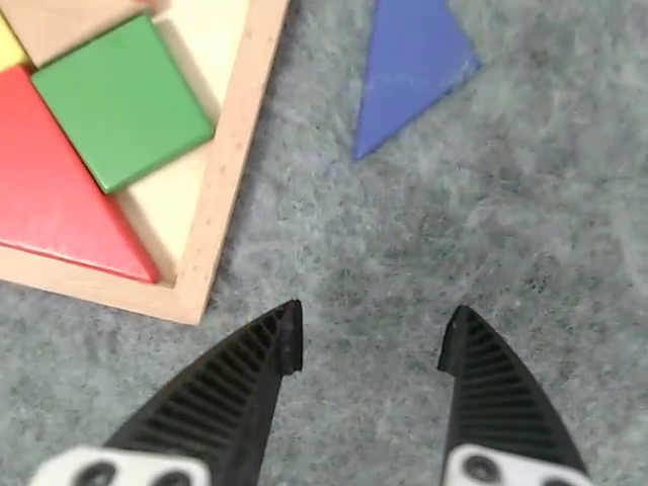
In the real world, how wide is the green square at column 122, row 101? Roughly is fine.
Answer: ~4 centimetres
Taking depth into account, what's the distance between the green square at column 122, row 101 and the dark blue triangle at column 411, row 60? Roughly is fine.
Answer: ~9 centimetres
